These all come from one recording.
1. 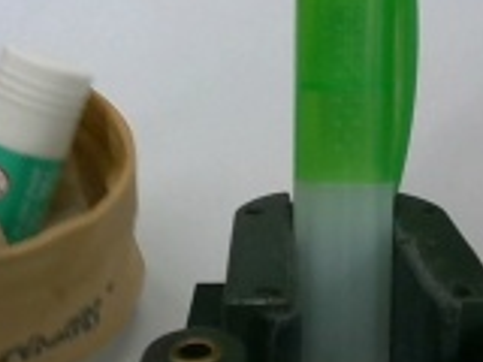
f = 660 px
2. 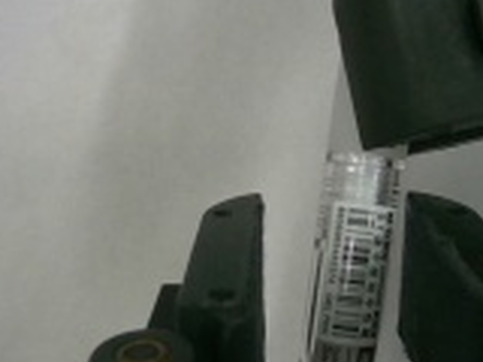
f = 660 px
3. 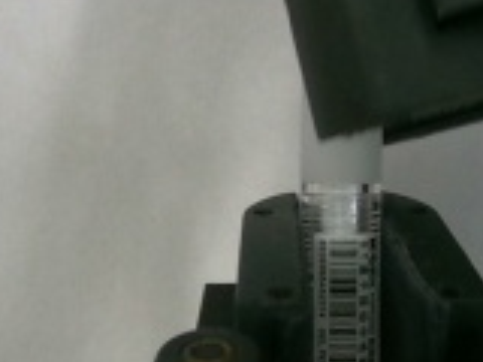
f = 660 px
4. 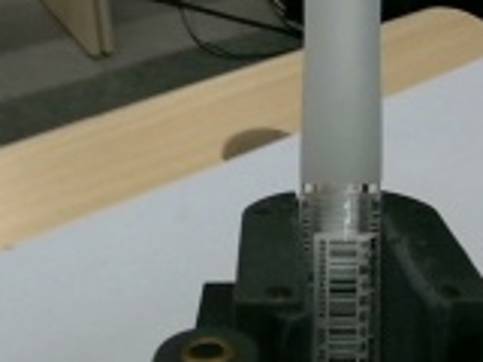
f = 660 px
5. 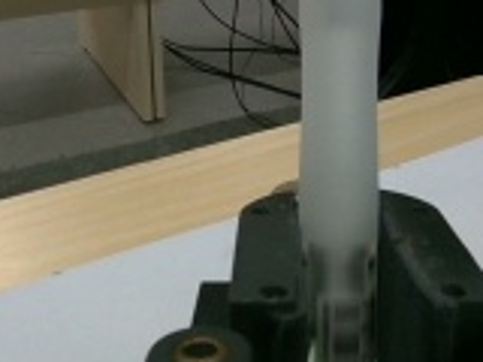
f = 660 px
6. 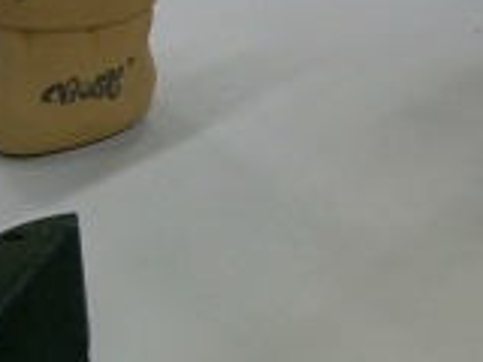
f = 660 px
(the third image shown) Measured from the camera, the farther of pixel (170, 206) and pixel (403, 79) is pixel (170, 206).
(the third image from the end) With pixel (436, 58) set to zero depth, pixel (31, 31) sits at 137 cm.
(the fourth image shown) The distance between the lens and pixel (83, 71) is 170 cm.
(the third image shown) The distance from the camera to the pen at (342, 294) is 8 cm.
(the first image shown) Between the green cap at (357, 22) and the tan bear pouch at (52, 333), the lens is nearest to the green cap.
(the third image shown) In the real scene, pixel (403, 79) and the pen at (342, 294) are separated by 3 cm, point to point.
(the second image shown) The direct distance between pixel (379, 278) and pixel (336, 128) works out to 2 cm.
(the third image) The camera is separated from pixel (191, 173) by 15 cm.
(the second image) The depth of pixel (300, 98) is 17 cm.
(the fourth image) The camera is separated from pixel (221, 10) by 196 cm.
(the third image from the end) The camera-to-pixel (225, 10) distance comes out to 197 cm.
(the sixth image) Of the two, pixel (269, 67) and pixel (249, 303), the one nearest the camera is pixel (249, 303).
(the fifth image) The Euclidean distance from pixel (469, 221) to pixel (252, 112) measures 154 cm.
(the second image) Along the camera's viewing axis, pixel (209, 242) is 9 cm out.
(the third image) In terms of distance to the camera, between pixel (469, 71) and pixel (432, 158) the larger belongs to pixel (432, 158).
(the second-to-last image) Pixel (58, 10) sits 151 cm from the camera.
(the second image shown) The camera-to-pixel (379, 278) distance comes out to 9 cm.
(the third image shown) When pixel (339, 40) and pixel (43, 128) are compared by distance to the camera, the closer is pixel (339, 40).
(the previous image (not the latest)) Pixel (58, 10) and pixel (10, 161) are 39 cm apart.
